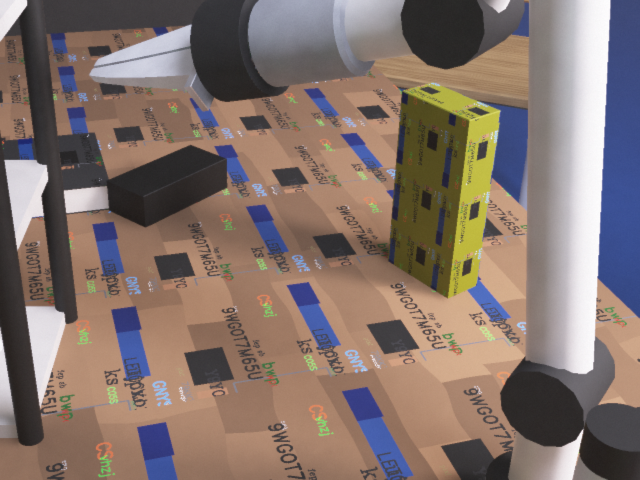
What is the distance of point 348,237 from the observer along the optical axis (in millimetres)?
987

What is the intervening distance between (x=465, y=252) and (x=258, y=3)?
355 mm

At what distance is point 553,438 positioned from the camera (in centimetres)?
58.0

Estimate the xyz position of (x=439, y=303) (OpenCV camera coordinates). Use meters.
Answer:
(0.111, 0.059, 0.885)

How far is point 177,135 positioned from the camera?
1.20 meters

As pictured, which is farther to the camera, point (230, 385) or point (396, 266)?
point (396, 266)

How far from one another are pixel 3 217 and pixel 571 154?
35.3cm

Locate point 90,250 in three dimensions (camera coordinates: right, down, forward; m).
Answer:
(-0.229, 0.010, 0.946)

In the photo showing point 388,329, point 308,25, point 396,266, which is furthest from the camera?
point 396,266

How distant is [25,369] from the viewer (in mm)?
668

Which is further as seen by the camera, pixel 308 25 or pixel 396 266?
pixel 396 266

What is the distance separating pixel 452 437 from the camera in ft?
2.38

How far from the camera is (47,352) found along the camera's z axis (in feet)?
2.55

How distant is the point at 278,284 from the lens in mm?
904

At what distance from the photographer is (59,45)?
1483 mm

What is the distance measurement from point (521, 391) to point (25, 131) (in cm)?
82.0

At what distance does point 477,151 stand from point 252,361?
26.6 cm
